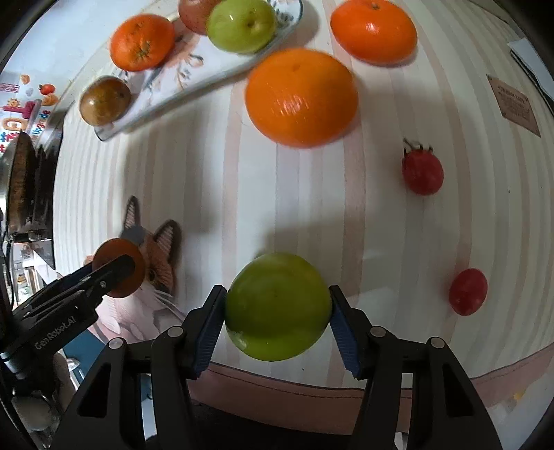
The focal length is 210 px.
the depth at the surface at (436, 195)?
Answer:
~108 mm
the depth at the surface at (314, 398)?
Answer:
~138 mm
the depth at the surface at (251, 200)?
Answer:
~145 mm
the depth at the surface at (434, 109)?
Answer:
~101 mm
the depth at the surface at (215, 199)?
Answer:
~154 mm
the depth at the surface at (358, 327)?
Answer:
~79 mm
